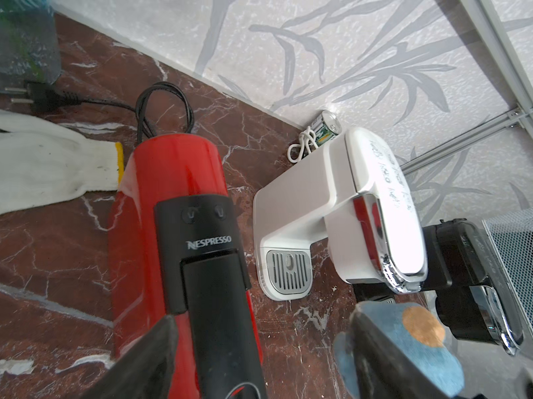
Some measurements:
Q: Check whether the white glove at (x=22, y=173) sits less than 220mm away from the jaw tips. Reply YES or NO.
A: NO
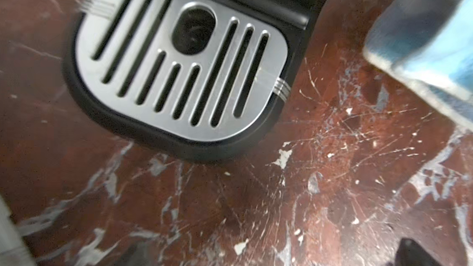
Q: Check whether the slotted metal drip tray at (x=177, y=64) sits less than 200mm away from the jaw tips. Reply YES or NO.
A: YES
